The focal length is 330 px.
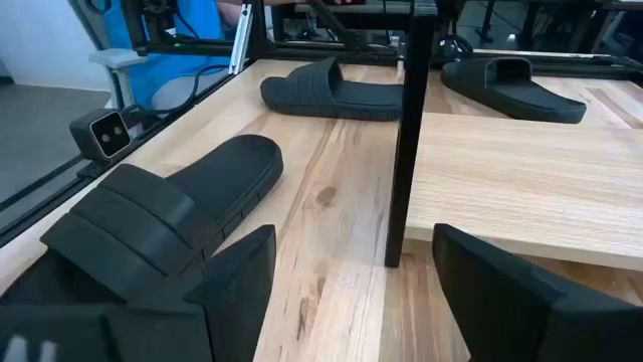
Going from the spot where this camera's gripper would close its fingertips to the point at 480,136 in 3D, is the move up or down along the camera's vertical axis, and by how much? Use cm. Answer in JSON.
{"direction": "up", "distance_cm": 6.5}

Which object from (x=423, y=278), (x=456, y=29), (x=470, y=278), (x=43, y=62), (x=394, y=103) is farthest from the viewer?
(x=43, y=62)

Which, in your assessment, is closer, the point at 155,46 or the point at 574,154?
the point at 574,154

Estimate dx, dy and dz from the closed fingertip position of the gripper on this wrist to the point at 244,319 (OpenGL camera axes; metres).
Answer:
(-0.030, -0.014, 0.033)

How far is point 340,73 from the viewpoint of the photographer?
1.646ft

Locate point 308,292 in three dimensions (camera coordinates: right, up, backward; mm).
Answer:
(-13, -81, -236)

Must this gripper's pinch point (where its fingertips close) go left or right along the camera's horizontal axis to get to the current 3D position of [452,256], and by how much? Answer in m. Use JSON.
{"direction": "right", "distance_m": 0.025}

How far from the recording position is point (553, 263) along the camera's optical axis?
0.256m

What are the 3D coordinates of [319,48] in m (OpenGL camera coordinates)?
(-0.016, 0.291, -0.718)

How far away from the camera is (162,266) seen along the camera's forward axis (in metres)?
0.208

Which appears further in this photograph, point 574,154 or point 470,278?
point 574,154

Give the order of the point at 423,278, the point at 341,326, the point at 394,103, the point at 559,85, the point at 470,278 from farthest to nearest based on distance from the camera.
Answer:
the point at 559,85, the point at 394,103, the point at 423,278, the point at 341,326, the point at 470,278

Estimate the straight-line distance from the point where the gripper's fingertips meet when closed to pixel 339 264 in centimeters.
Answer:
15.5

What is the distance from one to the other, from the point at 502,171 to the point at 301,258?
0.191 meters

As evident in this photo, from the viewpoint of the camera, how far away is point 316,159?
1.256ft

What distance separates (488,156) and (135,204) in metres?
0.297

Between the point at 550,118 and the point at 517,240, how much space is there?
0.965 ft

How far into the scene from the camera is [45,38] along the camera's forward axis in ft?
7.543

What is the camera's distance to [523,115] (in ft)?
1.481

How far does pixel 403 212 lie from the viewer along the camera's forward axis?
21.9cm

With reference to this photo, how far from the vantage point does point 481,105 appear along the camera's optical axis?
1.668 feet

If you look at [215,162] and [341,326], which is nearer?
[341,326]

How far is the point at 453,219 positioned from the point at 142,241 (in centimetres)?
21.1

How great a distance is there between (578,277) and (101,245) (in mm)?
336

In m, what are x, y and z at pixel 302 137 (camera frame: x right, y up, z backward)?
(-0.032, 0.057, -0.426)

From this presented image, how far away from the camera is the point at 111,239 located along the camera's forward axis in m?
0.204

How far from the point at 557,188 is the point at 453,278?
0.234 m
